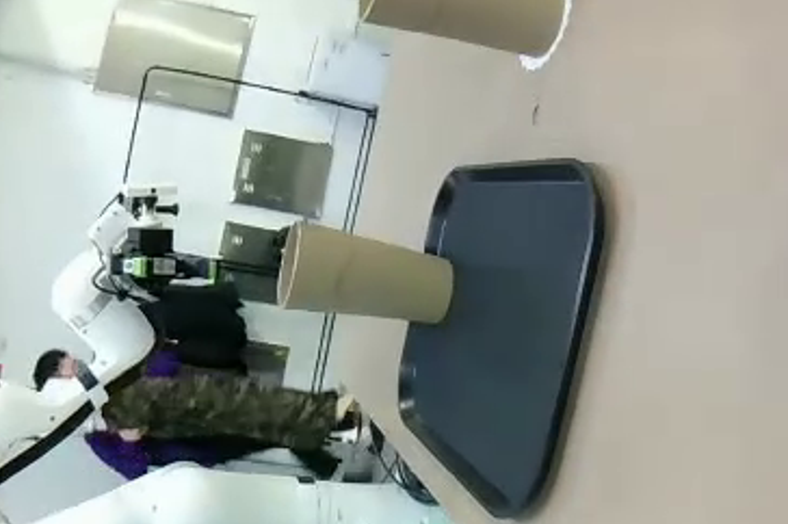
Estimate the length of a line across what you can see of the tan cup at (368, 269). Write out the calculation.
Actual size ≈ 7.1 cm
Endpoints: (357, 314), (375, 241)
Apparent size = √((375 − 357)² + (314 − 241)²) = 75 px
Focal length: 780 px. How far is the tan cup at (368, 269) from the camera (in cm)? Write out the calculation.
Distance = focal length × actual size / apparent size = 780 × 7.1 / 75 = 73.8 cm
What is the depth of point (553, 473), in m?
0.522
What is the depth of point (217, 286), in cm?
418.5
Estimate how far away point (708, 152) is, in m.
0.402
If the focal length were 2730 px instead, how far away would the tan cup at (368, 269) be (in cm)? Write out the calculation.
Distance = focal length × actual size / apparent size = 2730 × 7.1 / 75 = 258.4 cm
